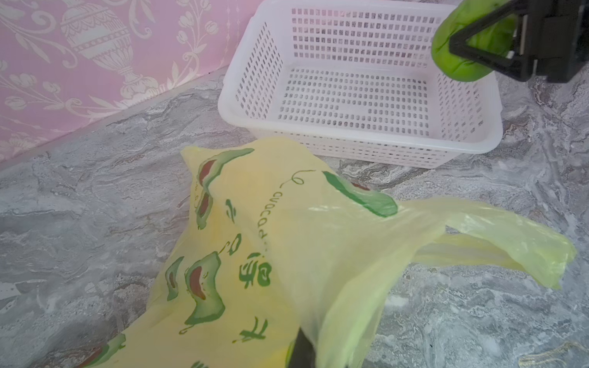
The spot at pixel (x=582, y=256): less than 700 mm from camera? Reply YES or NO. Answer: YES
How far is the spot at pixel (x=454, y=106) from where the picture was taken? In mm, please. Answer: 371 mm
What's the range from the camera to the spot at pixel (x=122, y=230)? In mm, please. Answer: 399 mm
